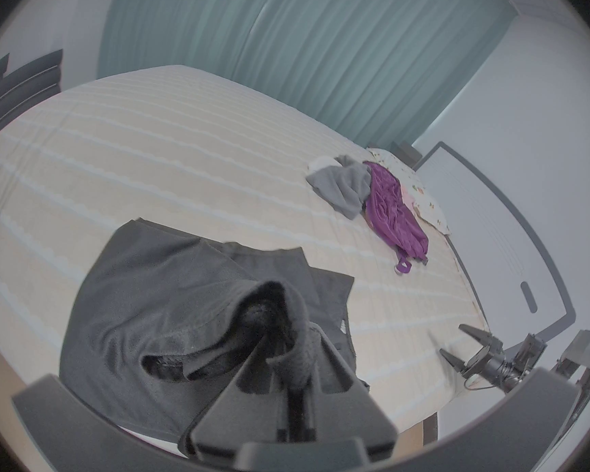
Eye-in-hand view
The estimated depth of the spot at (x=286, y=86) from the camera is 1.139 m.
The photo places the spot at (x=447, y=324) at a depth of 0.382 m.
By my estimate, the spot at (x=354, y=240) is 0.381 m from the camera.
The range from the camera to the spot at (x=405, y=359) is 0.249 m.
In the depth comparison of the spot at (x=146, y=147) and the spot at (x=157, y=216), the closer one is the spot at (x=157, y=216).
